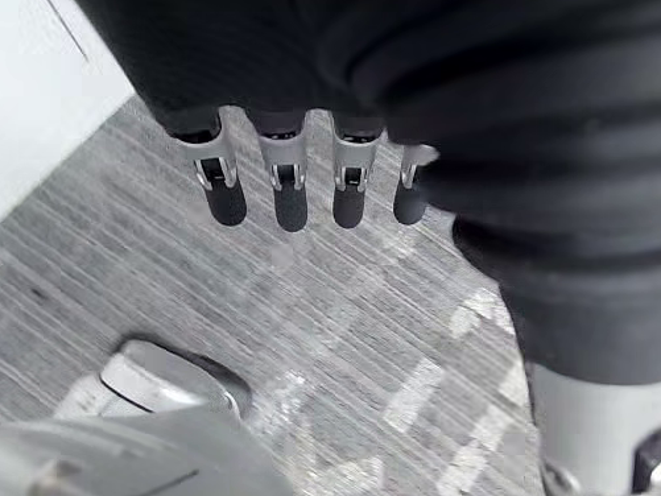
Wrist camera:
Operator: Guess how far the point at <108, 355> is from the lens. I need it in inches. Reply in plain English.
Robot: 23.5 inches from the camera.
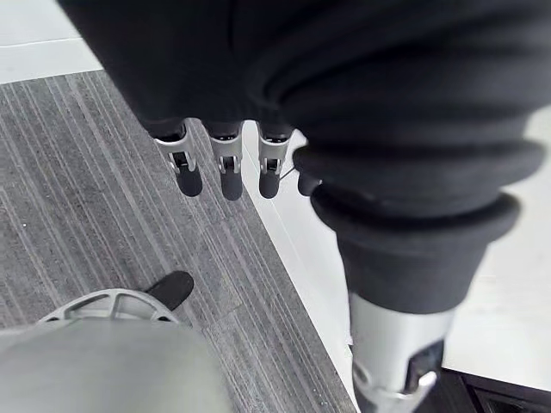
Operator: Guess how far the point at <386, 328> is from the lens. I need it in inches. Reply in plain English.
Robot: 2.7 inches from the camera.
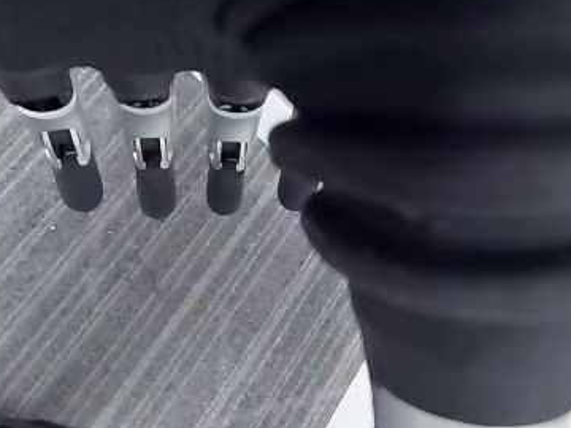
Operator: Guess how far the point at <183, 200> is from the lens. I need it in inches. Reply in plain English.
Robot: 21.0 inches from the camera.
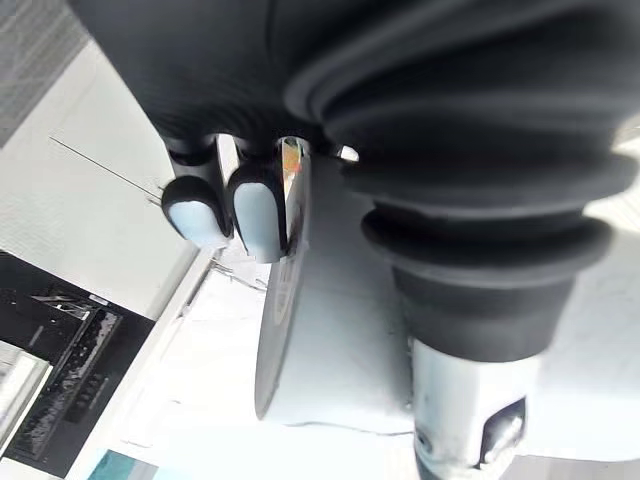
Operator: Guess how far the point at <433, 438> is from the lens. I need it in inches. Reply in plain English.
Robot: 3.1 inches from the camera.
